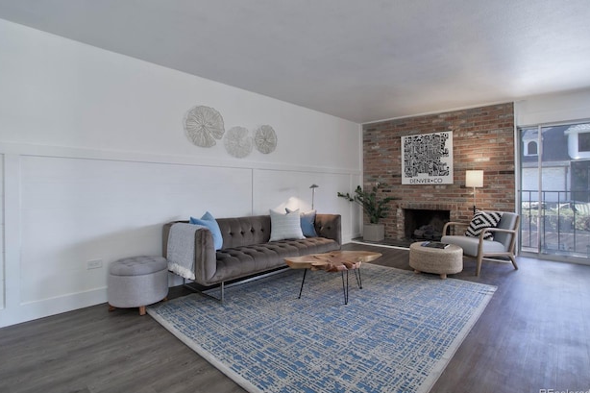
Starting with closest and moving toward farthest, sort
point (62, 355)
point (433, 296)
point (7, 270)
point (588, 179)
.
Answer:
1. point (62, 355)
2. point (7, 270)
3. point (433, 296)
4. point (588, 179)

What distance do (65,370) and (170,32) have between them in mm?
2832

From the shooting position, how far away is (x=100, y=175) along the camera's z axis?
3.17 meters

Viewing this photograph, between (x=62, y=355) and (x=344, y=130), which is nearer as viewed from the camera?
(x=62, y=355)

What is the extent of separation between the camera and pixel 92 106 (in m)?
3.14

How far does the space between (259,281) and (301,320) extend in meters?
1.25

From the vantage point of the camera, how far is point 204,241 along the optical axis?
2.95m

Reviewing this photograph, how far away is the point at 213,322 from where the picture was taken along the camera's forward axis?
265 cm

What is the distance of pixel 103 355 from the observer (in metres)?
2.16

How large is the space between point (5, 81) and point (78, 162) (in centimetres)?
85

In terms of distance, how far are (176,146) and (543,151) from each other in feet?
18.9

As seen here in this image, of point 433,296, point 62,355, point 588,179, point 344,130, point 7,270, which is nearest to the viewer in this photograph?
point 62,355

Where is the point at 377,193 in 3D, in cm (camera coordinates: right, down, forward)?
(184, -7, 688)

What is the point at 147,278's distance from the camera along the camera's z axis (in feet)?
9.43

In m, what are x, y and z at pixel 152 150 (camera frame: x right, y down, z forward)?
(-1.66, -0.54, 3.58)

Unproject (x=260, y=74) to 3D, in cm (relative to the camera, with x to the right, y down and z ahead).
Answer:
(-44, -157, 396)

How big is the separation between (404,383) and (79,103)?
3.68m

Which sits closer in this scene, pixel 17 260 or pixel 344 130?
pixel 17 260

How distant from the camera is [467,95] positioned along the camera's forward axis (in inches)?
193

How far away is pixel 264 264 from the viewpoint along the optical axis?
3445mm

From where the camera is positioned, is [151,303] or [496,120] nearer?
[151,303]

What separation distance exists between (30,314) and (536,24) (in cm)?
520

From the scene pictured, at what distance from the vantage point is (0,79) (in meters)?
2.65
